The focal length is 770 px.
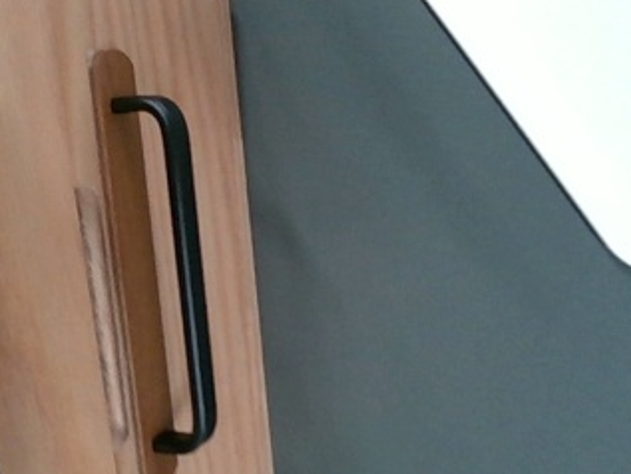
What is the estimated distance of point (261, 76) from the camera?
1.467 feet

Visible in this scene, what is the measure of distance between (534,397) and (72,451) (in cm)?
24.8

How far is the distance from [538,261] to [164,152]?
20.0 centimetres

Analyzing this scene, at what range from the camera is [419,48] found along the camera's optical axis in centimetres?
41.3

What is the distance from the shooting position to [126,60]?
34.4 centimetres

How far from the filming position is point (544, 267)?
0.409 metres

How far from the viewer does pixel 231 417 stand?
1.431ft

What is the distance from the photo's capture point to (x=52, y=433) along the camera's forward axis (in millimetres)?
284

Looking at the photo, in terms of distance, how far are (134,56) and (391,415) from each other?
9.82 inches

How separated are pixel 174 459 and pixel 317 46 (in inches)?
9.20

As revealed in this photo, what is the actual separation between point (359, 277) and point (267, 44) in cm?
14.3

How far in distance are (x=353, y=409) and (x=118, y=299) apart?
0.187 m

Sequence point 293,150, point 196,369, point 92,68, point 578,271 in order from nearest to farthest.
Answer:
point 92,68 < point 196,369 < point 578,271 < point 293,150

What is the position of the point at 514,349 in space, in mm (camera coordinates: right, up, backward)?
(104, -60, -422)

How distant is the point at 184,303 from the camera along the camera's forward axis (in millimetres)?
351

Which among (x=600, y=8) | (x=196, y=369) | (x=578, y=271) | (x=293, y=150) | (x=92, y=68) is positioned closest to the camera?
(x=92, y=68)

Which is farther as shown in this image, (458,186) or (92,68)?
(458,186)

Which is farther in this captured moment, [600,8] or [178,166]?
[600,8]

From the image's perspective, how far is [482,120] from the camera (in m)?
0.408

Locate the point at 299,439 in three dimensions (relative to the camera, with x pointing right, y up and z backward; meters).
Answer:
(-0.011, -0.127, -0.480)

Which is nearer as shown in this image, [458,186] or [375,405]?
[458,186]

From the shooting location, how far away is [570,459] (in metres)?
0.422

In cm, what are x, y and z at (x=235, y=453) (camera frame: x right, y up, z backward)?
(-4.6, -12.5, -43.7)
